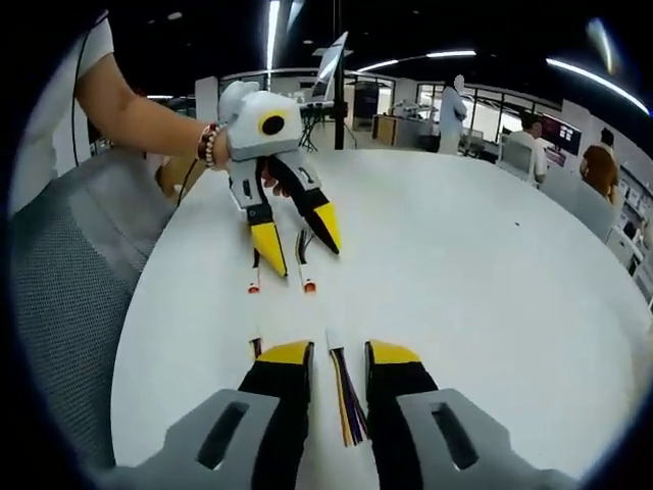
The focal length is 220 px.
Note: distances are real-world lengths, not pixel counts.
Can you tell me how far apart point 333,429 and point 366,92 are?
21.088ft

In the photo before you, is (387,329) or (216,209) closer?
(387,329)

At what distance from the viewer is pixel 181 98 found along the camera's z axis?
13.863 feet

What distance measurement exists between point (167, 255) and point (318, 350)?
21.9cm

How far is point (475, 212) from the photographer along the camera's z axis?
12.55 inches

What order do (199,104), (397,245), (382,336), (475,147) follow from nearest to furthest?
(382,336), (397,245), (475,147), (199,104)

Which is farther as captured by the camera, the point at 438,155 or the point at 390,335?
the point at 438,155

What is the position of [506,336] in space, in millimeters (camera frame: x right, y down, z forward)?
(151, 77, 133)

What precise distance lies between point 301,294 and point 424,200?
0.272m

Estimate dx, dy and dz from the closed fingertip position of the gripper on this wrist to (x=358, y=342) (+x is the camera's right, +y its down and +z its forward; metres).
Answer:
(0.006, 0.011, 0.014)

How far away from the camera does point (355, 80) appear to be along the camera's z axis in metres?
4.844

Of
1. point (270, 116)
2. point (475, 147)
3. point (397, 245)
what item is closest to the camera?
point (270, 116)

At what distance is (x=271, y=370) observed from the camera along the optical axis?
0.081 metres

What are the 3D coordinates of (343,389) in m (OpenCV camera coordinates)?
(0.005, 0.086, 0.112)

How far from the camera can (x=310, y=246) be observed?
0.756 feet

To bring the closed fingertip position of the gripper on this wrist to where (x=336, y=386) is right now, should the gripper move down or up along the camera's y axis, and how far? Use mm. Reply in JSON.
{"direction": "down", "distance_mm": 31}

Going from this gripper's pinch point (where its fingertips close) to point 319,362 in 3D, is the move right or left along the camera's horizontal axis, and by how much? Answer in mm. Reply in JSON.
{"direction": "left", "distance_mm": 21}

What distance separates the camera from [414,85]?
186.46 inches

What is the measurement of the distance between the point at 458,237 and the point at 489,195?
280 mm

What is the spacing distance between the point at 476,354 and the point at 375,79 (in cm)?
692.0

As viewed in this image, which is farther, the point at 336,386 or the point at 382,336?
the point at 382,336

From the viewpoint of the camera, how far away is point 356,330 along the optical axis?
0.151 meters

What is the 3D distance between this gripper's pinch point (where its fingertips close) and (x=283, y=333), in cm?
5.3

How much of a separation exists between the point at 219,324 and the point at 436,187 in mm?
437

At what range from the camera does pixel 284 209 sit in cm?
29.7

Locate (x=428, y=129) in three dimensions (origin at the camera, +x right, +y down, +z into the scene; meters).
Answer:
(2.205, -2.820, 4.184)

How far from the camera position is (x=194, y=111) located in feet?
15.071
